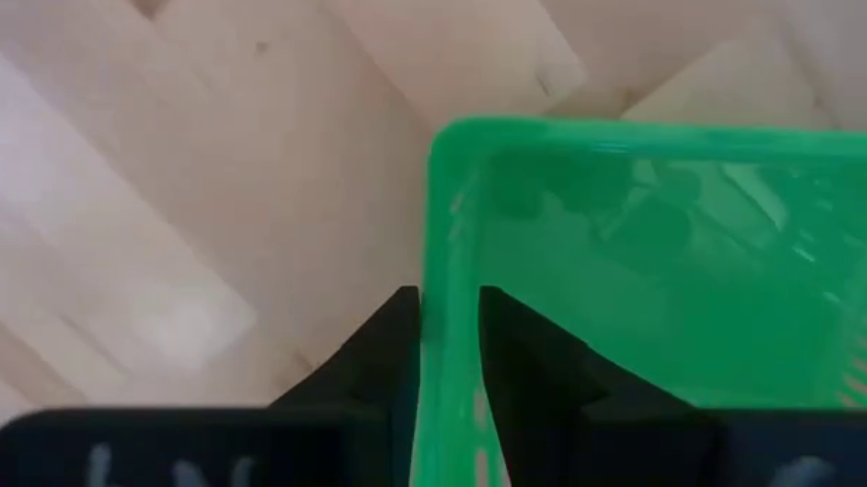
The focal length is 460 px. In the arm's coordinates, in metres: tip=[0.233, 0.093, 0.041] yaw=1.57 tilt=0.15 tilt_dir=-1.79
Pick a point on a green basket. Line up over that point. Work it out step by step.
Green basket: pixel (674, 235)
Where the gripper would land: (455, 265)
Gap right in the picture ~ 0.060 m
Gap up in the picture ~ 0.009 m
Picture right, in the arm's axes = (cos(yaw), sin(yaw)) = (cos(1.57), sin(1.57)) = (0.001, 1.000)
Picture up, in the arm's axes = (-sin(yaw), cos(yaw)) = (-1.000, 0.001)
Move = gap right * picture right + gap up * picture up = 0.060 * (0.001, 1.000) + 0.009 * (-1.000, 0.001) = (-0.009, 0.060) m
New position = tip + move = (0.233, 0.093) + (-0.009, 0.060) = (0.224, 0.153) m
Distance to move = sqrt((-0.009)**2 + 0.060**2) = 0.061 m
Lined up already (within 0.02 m)? 0.061 >= 0.02, so no
